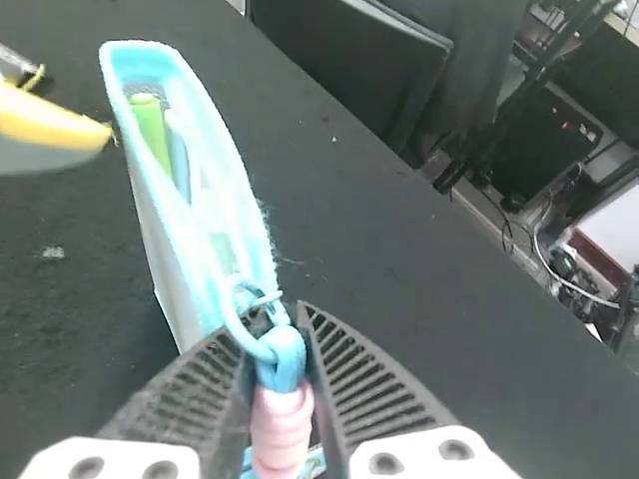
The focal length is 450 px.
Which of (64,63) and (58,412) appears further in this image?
(64,63)

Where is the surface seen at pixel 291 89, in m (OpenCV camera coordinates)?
(-0.040, -0.163, 0.488)

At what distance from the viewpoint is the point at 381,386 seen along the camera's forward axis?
94mm

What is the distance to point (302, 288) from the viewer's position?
1.209 ft

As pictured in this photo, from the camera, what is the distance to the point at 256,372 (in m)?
0.114

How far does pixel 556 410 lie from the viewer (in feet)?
1.270

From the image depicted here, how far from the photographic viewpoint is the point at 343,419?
3.44 inches

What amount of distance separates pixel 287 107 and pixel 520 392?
13.79 inches

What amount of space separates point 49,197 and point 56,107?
93 millimetres

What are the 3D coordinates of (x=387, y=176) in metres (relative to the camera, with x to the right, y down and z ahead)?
(0.063, -0.066, 0.468)

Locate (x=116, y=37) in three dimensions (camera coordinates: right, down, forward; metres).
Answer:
(-0.208, -0.200, 0.445)

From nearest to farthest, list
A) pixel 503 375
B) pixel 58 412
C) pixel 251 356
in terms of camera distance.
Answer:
1. pixel 251 356
2. pixel 58 412
3. pixel 503 375

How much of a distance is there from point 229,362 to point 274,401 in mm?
19

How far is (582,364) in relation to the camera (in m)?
0.422

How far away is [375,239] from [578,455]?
24.6cm

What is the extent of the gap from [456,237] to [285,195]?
0.179 m

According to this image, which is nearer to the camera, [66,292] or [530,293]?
[66,292]

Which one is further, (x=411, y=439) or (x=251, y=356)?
(x=251, y=356)

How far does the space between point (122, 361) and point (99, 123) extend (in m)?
0.210

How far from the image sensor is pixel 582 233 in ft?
5.045

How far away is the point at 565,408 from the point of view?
1.284 feet

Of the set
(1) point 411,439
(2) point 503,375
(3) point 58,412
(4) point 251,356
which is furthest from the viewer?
(2) point 503,375

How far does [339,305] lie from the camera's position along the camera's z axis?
1.218ft
